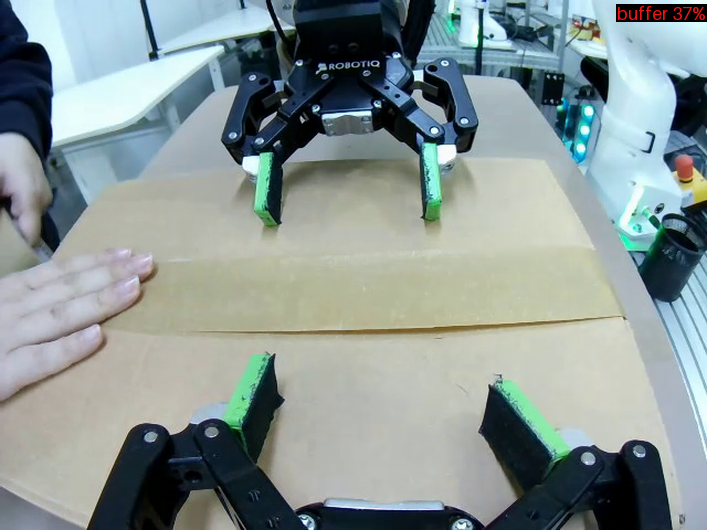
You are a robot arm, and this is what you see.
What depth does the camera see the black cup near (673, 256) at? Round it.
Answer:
42 centimeters
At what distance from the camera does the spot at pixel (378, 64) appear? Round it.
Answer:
23 centimeters
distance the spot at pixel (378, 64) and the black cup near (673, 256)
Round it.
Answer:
47 centimeters
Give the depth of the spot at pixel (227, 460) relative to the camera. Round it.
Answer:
8 centimeters
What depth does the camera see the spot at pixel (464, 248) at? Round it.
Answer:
20 centimeters
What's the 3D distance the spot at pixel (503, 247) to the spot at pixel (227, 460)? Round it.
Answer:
17 centimeters
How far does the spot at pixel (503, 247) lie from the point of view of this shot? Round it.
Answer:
20 centimeters
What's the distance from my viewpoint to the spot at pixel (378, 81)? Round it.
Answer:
22 centimeters
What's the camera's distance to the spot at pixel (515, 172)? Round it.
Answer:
25 centimeters
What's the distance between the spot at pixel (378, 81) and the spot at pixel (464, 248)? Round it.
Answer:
11 centimeters
